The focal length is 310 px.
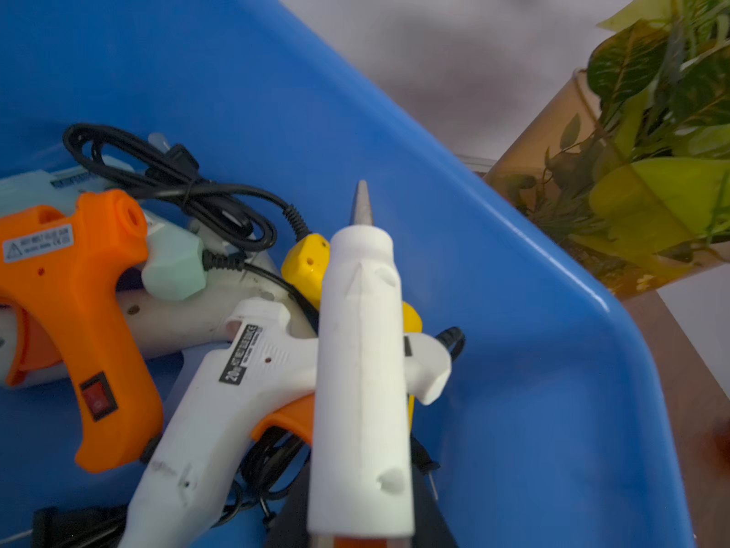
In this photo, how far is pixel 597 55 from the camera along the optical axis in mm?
232

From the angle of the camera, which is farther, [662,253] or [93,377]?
[662,253]

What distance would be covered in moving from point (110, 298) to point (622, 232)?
0.29m

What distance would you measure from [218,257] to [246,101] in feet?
0.29

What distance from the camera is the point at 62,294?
118mm

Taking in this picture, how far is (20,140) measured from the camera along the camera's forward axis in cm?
16.9

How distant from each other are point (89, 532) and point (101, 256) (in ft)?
0.35

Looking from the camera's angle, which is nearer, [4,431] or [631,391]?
[4,431]

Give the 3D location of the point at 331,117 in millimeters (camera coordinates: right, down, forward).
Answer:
(-18, -78, 170)

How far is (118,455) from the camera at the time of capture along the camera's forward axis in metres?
0.11

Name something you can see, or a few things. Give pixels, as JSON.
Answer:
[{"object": "white hot melt glue gun", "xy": [361, 379]}]

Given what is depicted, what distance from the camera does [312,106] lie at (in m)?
0.17

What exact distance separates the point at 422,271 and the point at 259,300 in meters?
0.11

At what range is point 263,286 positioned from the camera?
170 millimetres

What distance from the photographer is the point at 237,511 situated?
0.14m

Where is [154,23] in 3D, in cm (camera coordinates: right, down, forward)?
(-11.8, -13.0, 17.7)

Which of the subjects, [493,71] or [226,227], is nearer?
[226,227]

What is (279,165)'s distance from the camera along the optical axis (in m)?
0.20
